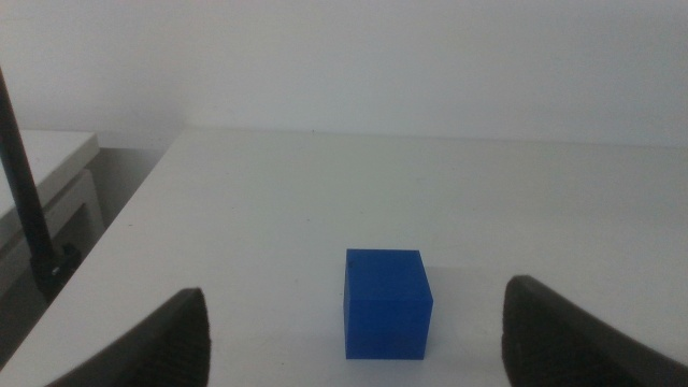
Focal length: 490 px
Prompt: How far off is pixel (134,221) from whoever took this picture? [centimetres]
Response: 45.0 centimetres

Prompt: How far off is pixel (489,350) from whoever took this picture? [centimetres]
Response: 32.5 centimetres

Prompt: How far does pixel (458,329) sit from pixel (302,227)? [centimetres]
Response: 17.3 centimetres

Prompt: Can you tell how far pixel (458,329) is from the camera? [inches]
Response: 13.4 inches

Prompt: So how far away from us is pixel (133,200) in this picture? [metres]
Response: 0.484 metres

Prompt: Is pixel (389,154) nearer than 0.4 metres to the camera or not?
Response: no

